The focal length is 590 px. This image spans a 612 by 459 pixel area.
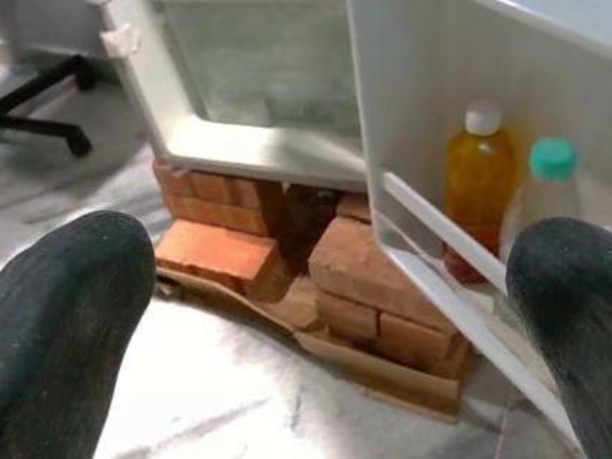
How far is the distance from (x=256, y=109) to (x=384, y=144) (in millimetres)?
397

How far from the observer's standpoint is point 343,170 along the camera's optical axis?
0.842 meters

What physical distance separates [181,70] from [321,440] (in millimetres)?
587

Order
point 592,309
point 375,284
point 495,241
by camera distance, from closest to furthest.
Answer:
point 592,309 → point 495,241 → point 375,284

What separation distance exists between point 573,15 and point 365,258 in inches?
20.11

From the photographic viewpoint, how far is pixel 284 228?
102.6cm

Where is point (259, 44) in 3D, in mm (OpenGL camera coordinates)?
(-66, 262, -821)

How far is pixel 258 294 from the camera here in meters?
0.984

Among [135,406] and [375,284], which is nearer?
[375,284]

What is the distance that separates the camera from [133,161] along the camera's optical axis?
4.372 ft

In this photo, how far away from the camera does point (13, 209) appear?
1.300 meters

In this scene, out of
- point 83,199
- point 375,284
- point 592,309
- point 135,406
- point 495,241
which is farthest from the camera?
point 83,199

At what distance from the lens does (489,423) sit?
81.4cm

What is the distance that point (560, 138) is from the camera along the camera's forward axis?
428 millimetres

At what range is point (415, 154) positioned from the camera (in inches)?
22.24

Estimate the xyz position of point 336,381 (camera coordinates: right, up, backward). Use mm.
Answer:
(45, -227, -893)

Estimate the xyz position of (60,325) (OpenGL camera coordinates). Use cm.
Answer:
(-2.9, -1.1, -6.8)

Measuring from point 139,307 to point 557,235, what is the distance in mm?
68

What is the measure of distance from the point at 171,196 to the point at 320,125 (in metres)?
0.316

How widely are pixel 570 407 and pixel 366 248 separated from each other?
72.7cm

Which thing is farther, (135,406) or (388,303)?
(135,406)

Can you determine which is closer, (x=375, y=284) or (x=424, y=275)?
(x=424, y=275)

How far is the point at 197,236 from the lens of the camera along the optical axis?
1041 mm
